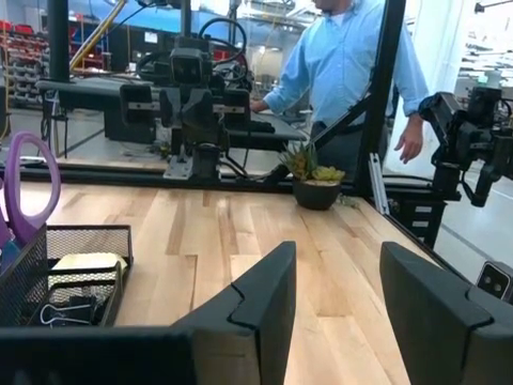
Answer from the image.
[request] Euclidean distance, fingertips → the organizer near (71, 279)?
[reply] 35.6 centimetres
